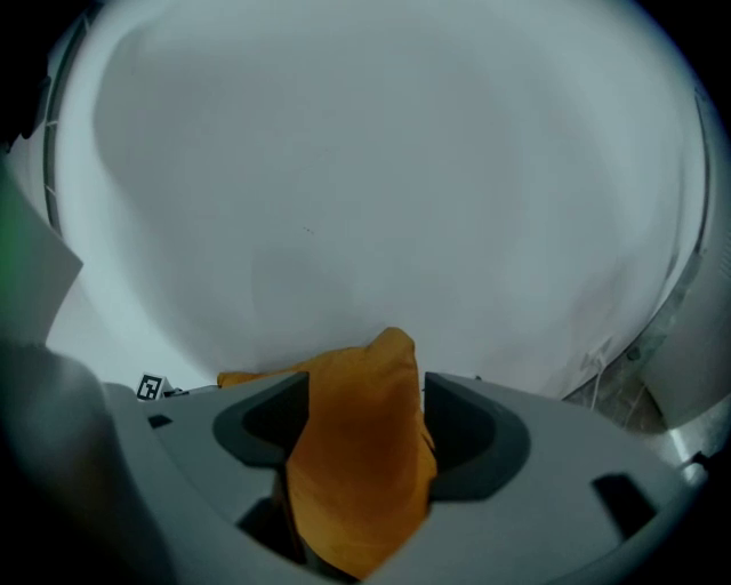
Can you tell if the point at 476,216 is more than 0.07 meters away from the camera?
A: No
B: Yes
B: Yes
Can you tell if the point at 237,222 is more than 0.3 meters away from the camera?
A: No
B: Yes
A: No
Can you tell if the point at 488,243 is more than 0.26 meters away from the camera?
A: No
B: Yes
A: No
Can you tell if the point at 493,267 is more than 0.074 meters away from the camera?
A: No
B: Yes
B: Yes
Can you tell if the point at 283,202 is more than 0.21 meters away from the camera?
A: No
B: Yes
A: No
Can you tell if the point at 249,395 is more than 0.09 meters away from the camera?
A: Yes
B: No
B: No
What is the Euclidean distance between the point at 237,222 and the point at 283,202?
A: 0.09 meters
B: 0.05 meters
B: 0.05 meters
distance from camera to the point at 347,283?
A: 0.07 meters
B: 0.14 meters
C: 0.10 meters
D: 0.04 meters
B: 0.14 meters
